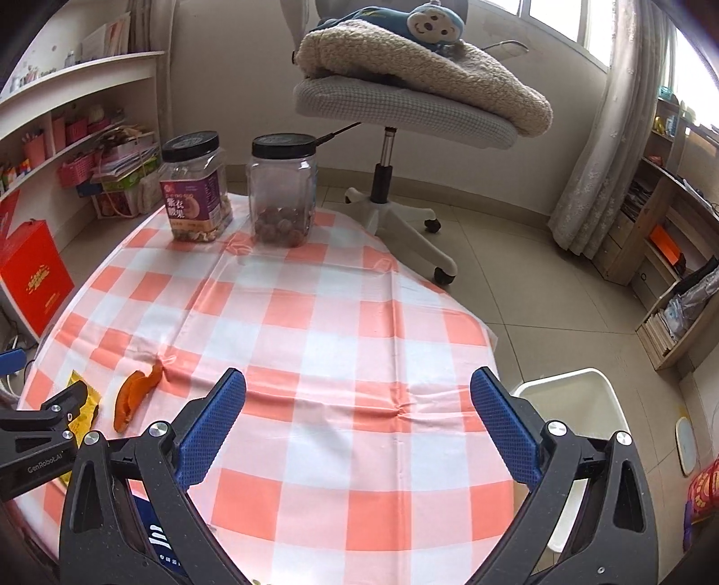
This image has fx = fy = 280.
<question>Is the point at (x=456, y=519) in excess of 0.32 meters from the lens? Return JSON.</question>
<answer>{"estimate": false}</answer>
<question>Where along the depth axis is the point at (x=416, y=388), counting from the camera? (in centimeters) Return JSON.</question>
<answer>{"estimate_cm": 26.9}</answer>
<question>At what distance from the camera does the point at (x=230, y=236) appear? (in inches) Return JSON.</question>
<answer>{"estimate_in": 16.2}</answer>
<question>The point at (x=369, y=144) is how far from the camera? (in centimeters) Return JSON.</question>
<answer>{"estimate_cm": 111.8}</answer>
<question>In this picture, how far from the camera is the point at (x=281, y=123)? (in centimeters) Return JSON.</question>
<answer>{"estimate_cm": 102.6}</answer>
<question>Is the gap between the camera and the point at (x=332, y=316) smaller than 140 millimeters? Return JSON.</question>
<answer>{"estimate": false}</answer>
